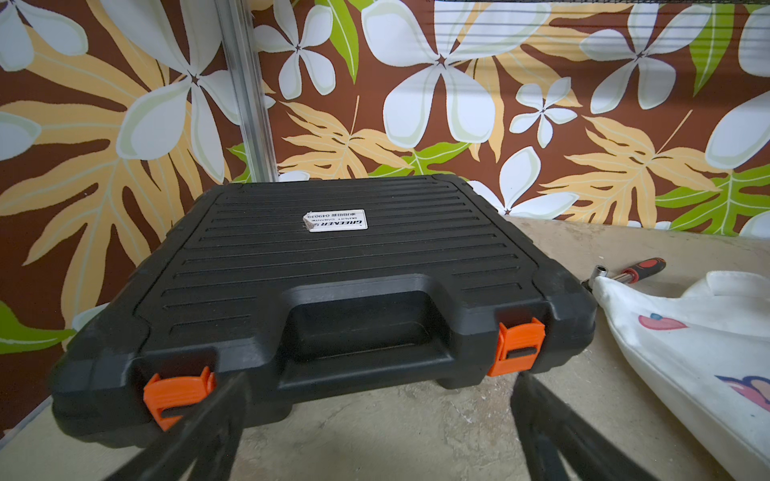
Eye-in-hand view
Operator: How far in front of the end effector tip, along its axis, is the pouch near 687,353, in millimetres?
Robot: Roughly 87 millimetres.
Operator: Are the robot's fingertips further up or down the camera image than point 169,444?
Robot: In the camera image, the robot's fingertips appear further up.
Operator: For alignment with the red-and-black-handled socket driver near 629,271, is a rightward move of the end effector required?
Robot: Yes.
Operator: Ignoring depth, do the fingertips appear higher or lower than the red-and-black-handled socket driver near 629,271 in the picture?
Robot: The fingertips are lower in the picture.
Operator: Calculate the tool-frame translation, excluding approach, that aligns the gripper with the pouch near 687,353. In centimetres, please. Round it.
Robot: The in-plane displacement from the gripper axis to the pouch near 687,353 amounts to 24 centimetres right and 9 centimetres down.
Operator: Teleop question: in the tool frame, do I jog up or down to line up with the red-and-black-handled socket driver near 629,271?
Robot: In the end effector's frame, pointing straight at the red-and-black-handled socket driver near 629,271 requires the gripper to move down.
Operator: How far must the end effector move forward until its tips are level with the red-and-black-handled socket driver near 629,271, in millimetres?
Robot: Looks like 213 millimetres.
